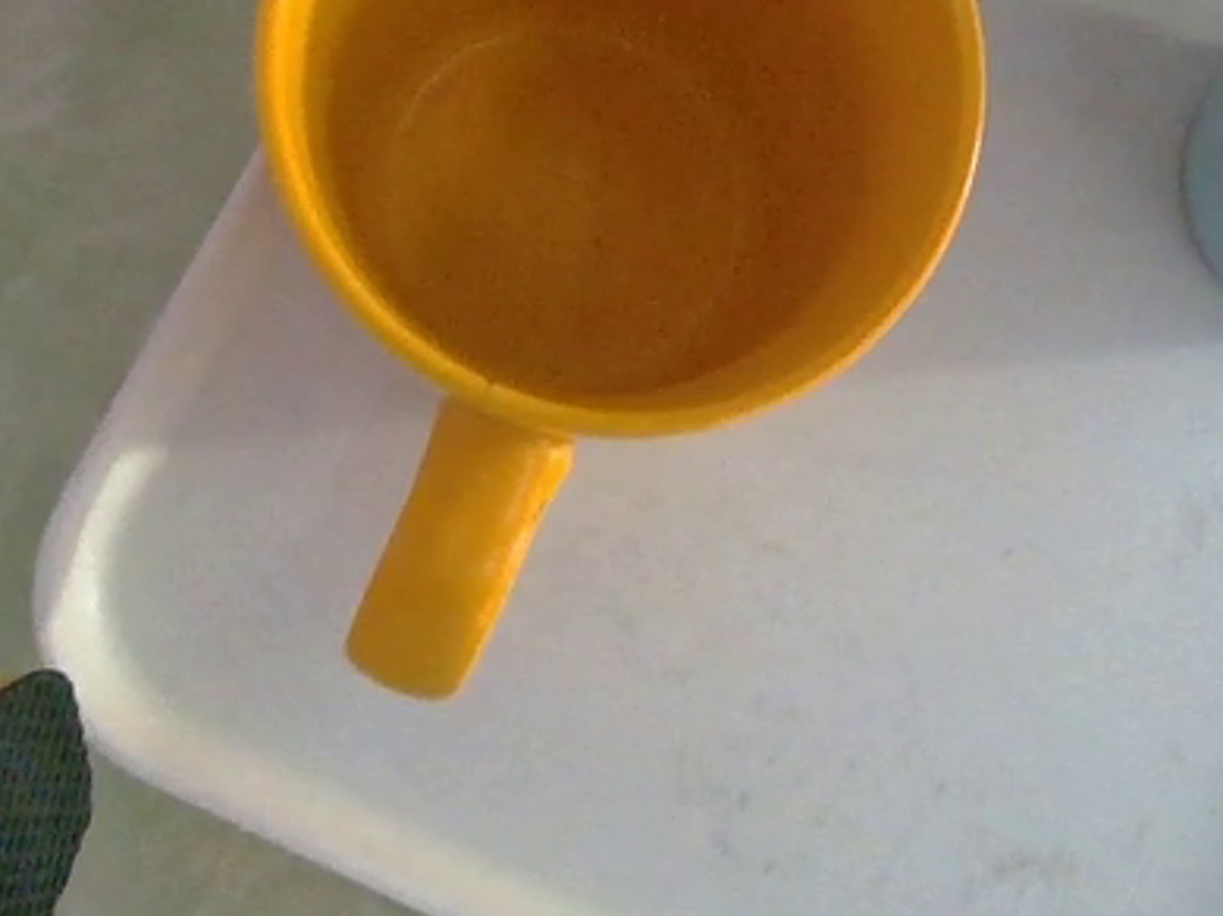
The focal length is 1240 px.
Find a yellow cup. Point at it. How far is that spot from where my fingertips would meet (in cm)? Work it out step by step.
Where the fingertips would meet: pixel (672, 663), depth: about 9.5 cm
Yellow cup: pixel (628, 61), depth: about 22.7 cm
Forward = object depth - fingertip depth = 22.7 - 9.5 = 13.2 cm
Right of the fingertips: about -0.7 cm
Down from the fingertips: about -7.0 cm
Straight-line distance = sqrt(forward^2 + right^2 + down^2) = sqrt(13.2^2 + (-0.7)^2 + (-7.0)^2) = 15.0 cm
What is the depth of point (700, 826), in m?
0.220
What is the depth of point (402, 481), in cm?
22.0
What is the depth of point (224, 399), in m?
0.218
